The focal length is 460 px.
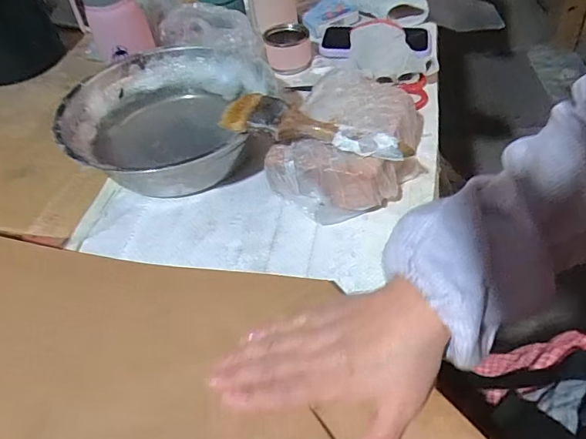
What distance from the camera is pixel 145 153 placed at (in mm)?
515

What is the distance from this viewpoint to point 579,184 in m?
0.301

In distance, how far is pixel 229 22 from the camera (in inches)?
24.41

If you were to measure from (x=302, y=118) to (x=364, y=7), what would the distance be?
0.384 metres

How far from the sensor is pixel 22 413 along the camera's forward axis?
330 mm

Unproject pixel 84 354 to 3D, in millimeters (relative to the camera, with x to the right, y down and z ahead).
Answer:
(-163, 106, 361)

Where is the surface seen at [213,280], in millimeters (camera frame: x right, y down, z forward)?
(-71, 54, 410)

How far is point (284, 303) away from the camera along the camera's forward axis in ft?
1.226

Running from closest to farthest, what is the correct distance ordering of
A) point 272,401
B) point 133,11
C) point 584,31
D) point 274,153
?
point 272,401, point 274,153, point 133,11, point 584,31

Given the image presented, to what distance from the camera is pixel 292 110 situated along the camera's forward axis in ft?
1.447

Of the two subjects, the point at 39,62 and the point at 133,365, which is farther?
the point at 39,62

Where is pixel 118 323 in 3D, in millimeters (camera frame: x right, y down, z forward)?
(-143, 86, 379)

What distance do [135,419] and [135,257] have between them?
16.1cm

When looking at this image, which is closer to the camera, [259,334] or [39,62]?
[259,334]

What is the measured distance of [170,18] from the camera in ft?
2.077

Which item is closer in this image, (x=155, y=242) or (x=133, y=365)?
(x=133, y=365)

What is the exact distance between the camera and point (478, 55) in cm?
182.9

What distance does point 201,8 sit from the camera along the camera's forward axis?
623mm

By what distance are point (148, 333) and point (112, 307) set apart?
1.71 inches

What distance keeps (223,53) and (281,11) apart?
0.382 metres

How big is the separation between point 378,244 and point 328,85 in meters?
0.198

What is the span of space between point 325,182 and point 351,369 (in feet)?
0.612

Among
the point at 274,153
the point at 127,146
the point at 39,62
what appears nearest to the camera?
the point at 274,153
